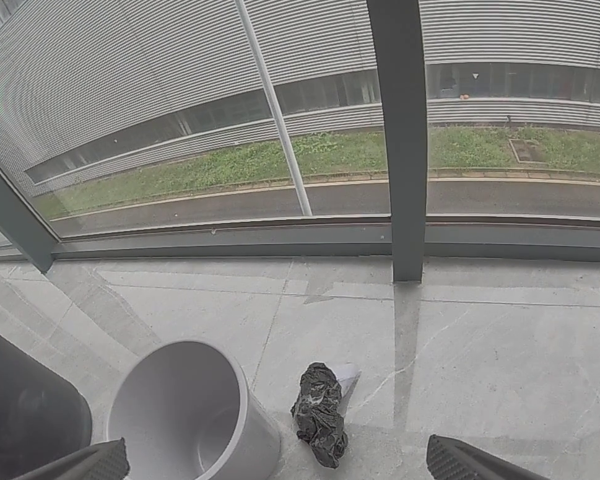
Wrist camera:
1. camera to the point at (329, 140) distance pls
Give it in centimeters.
71.8 cm
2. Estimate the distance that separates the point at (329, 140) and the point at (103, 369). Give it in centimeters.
82.0 cm
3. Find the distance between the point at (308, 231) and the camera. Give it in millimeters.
847 mm
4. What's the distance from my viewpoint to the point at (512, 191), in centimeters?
68.8 cm
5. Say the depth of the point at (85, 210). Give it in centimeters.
105.1 cm
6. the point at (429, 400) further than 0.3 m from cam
Yes
